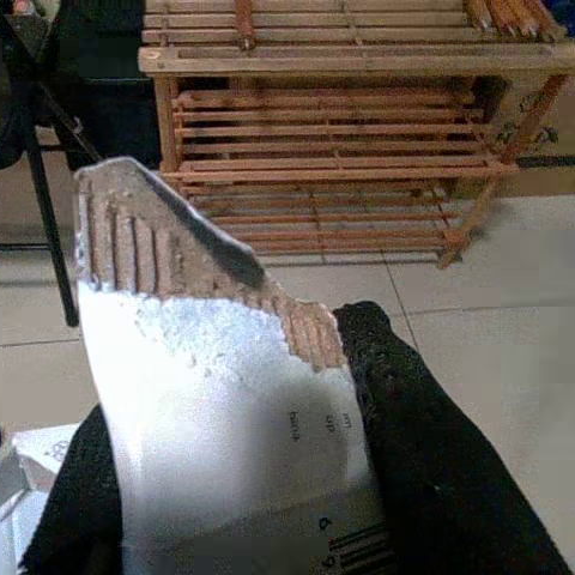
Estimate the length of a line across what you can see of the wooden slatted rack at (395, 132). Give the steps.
True size ≈ 56.6 cm
Edges: (161, 132), (534, 132)
Size in pixels = 534 - 161 = 373 px
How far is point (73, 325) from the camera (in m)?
0.890
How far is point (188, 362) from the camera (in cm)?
6.0
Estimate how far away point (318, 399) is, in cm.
6.3
